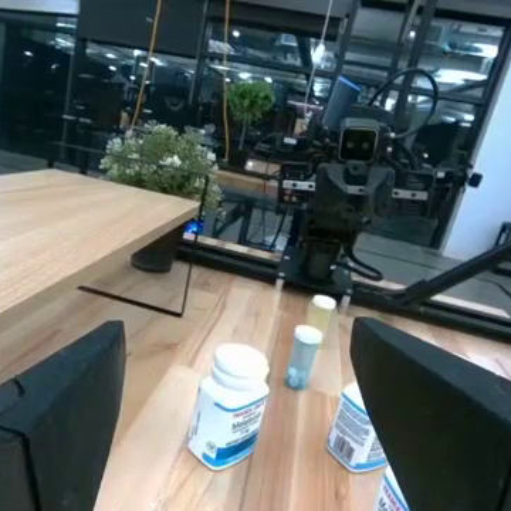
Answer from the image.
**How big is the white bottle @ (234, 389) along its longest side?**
9.3 centimetres

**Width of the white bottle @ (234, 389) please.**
4.9 centimetres

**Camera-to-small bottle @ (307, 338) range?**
44.6 centimetres

